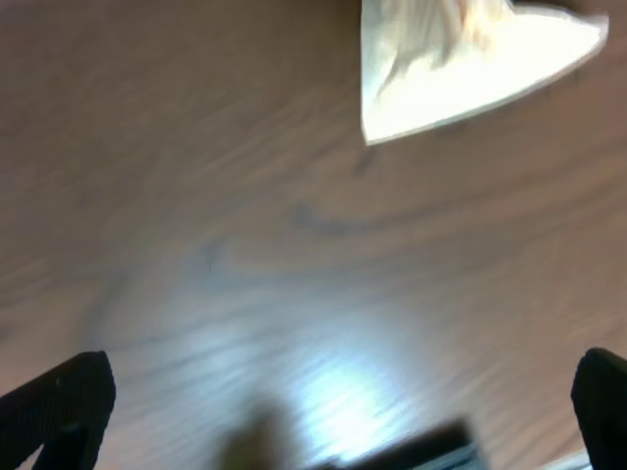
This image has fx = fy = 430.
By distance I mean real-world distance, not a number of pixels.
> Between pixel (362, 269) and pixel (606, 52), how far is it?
Best guess: 0.223 m.
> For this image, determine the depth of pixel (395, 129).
Looks like 0.270 m.
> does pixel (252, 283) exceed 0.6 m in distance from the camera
no
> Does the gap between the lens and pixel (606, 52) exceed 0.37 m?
no
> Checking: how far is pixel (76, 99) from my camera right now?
Somewhere near 0.281 m.
